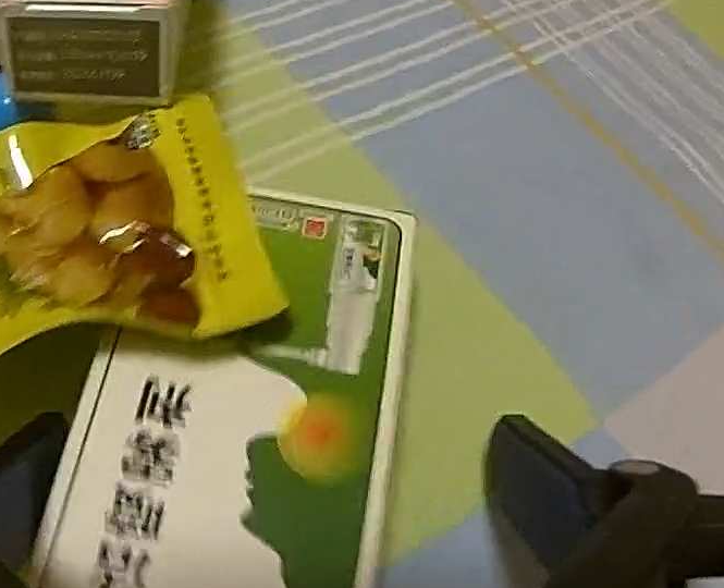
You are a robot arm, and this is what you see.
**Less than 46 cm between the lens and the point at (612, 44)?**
yes

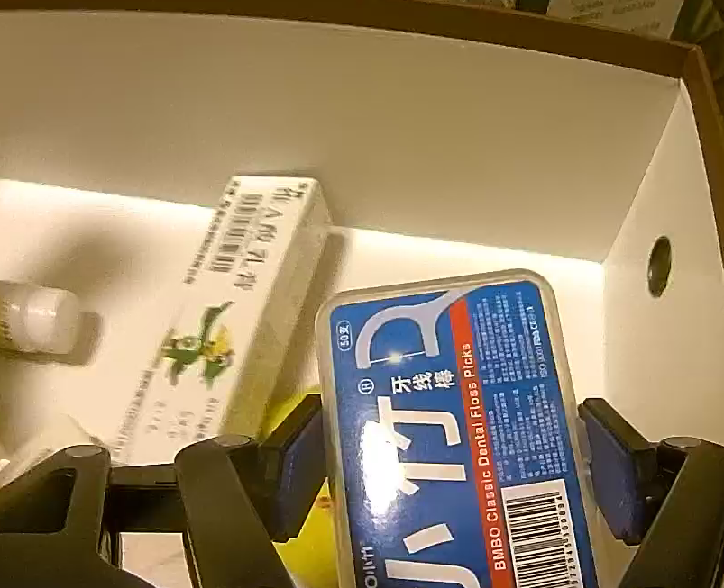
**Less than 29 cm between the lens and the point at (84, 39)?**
yes

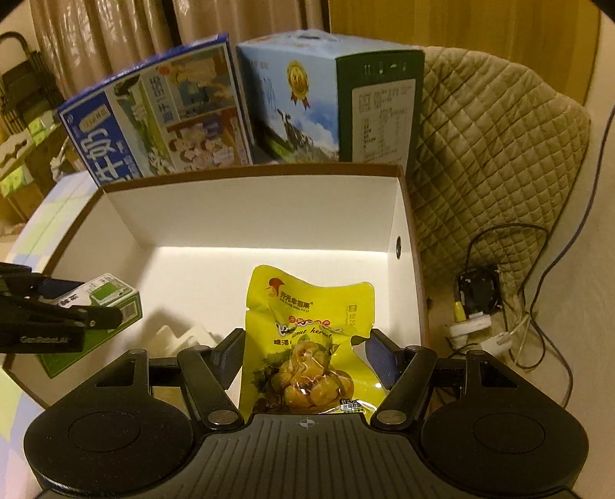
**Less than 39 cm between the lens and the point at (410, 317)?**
yes

